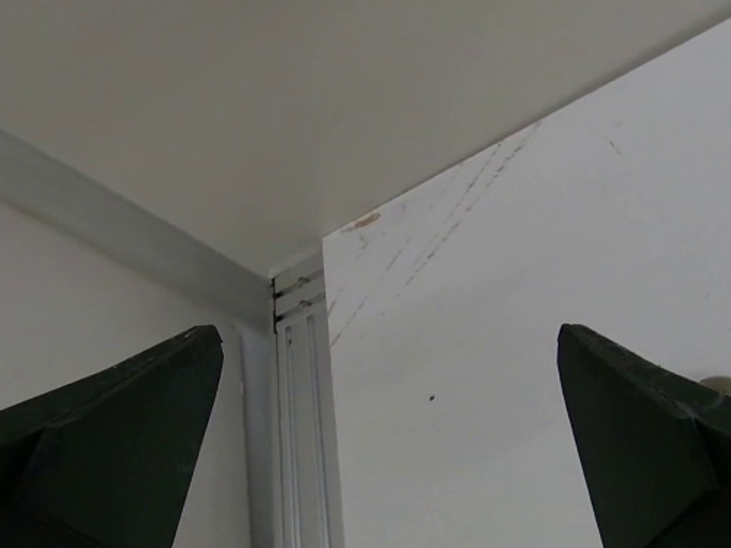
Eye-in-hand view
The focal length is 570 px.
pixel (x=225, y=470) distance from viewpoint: 569 millimetres.
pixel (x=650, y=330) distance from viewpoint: 363 millimetres.
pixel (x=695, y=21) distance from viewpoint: 434 millimetres.
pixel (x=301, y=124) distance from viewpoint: 473 millimetres.
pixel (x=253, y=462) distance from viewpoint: 602 millimetres.
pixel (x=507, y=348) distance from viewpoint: 421 millimetres.
